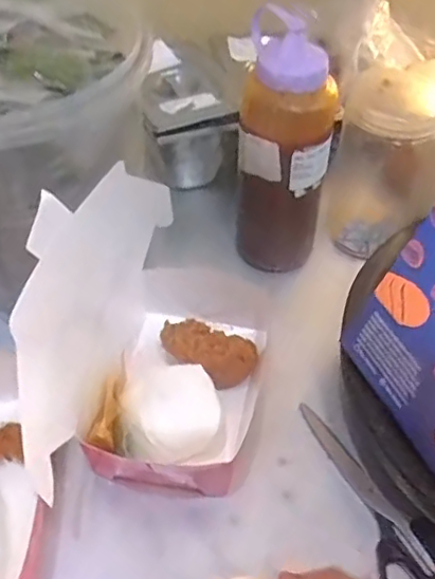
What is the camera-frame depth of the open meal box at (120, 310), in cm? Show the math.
Edges: (120, 162), (120, 480)
Physical size parallel to the image plane ≈ 24.7 cm
Size in pixels = 480 - 162 = 318 px
Focal length ≈ 640 px
Distance = focal length · physical size / size in pixels = 640 · 24.7 / 318 = 49.7 cm
